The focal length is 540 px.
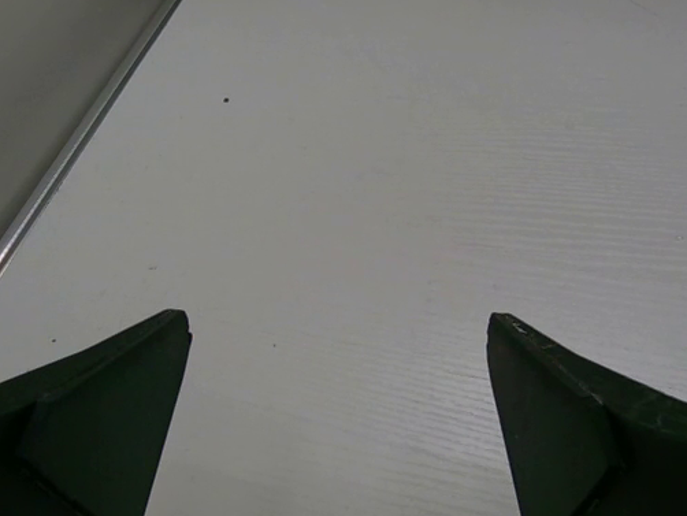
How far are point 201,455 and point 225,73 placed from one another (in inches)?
9.92

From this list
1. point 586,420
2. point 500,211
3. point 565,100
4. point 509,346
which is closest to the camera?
point 586,420

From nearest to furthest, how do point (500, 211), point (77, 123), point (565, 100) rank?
point (500, 211) < point (565, 100) < point (77, 123)

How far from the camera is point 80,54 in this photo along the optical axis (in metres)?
0.421

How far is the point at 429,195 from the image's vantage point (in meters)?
0.278

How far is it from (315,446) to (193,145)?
20.3 cm

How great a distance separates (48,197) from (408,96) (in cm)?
24.1

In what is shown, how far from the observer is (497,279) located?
0.803 ft

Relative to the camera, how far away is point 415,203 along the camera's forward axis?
277mm

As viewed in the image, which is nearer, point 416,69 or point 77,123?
point 416,69

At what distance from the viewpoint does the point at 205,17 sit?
0.408 meters

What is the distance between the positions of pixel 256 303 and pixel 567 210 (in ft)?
0.516

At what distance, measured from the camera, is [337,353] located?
0.242 metres

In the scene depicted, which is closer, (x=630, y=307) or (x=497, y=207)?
(x=630, y=307)

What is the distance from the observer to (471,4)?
0.352 m

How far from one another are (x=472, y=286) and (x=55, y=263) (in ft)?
0.760

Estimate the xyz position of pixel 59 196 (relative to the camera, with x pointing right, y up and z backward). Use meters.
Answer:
(-0.177, 0.038, -0.336)

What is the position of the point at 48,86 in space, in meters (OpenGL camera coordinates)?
(-0.218, 0.126, -0.399)

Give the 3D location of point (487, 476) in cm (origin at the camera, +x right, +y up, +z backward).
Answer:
(5.5, -8.4, -20.2)

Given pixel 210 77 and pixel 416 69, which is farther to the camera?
pixel 210 77

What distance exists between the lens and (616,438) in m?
0.073

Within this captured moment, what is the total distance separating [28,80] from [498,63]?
32.4 cm

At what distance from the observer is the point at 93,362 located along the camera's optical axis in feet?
0.341
